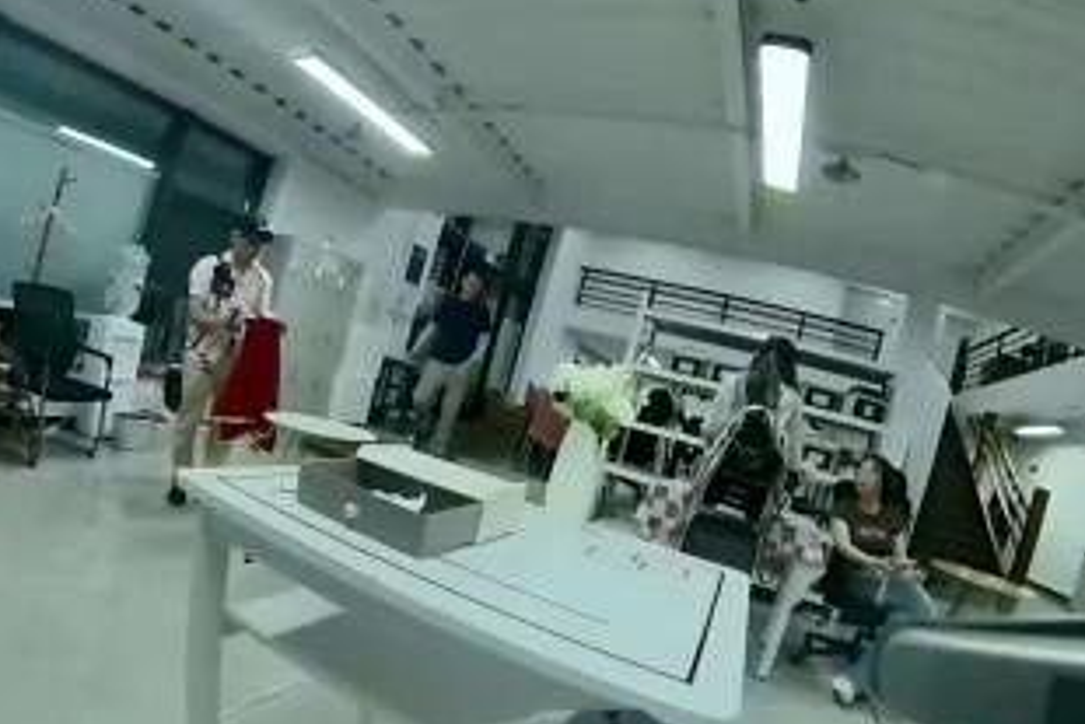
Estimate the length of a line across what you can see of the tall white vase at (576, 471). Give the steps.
Real size: about 16.2 cm
Opposite edges: (565, 518), (588, 426)
Size in the image = sqrt((588 - 565)^2 + (518 - 426)^2) = 95 px
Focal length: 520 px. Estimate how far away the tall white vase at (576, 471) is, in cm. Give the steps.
Depth = focal length * real size / size in the image = 520 * 16.2 / 95 = 88.7 cm
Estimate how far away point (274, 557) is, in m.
0.58
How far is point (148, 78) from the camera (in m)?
2.66
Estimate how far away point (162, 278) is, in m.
3.30
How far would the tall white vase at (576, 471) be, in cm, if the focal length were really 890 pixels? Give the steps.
Depth = focal length * real size / size in the image = 890 * 16.2 / 95 = 151.8 cm
